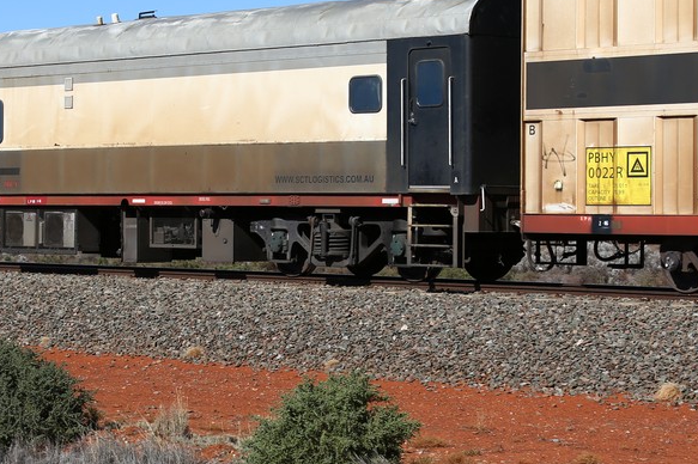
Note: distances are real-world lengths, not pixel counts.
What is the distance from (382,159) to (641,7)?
154 inches

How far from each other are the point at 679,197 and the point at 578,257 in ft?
6.00

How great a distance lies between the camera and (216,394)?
12280 millimetres

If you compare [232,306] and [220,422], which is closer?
[220,422]

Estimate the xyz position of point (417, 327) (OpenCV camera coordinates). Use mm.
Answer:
(647, 912, 13352)

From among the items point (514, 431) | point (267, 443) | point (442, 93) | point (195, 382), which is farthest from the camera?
point (442, 93)

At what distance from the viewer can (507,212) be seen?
1665 cm

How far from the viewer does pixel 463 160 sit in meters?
16.1

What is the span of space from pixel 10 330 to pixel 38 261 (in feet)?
26.7

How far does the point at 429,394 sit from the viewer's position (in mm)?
12191

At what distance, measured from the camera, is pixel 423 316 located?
13559 mm

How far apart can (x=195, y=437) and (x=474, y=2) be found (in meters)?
7.84

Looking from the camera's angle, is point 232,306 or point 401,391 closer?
point 401,391

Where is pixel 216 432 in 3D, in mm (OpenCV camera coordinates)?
(-1010, 1522, 10423)

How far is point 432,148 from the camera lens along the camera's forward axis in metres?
16.3

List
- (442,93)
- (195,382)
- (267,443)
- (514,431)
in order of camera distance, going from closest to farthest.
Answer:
(267,443) < (514,431) < (195,382) < (442,93)

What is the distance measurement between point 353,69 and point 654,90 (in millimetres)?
4230

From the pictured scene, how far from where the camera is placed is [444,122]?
53.2 ft

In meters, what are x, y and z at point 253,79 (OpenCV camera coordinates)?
(-1.24, -1.98, 17.65)

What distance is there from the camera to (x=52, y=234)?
19.7m

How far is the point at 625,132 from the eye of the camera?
14206 millimetres

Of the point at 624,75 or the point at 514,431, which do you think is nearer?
the point at 514,431

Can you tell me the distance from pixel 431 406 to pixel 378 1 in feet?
22.8
